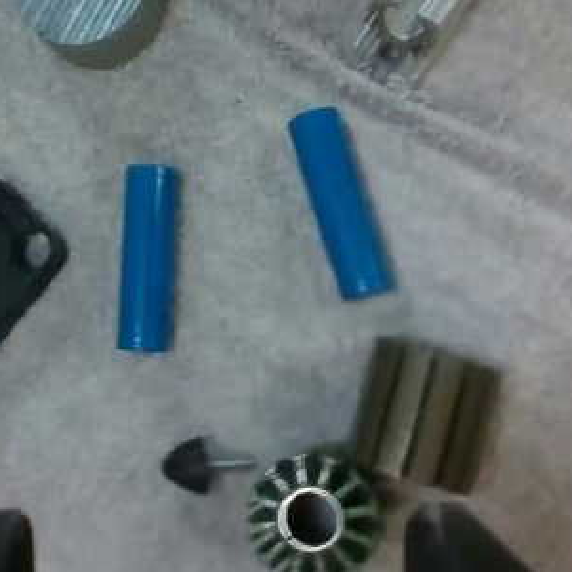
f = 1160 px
[request] Hey, how wide's the blue cylinder near [353, 241]? A rough figure will do.
[reply] 2 cm
[request] I'm curious how long the blue cylinder near [353, 241] is. A rough figure will do.
[reply] 6 cm
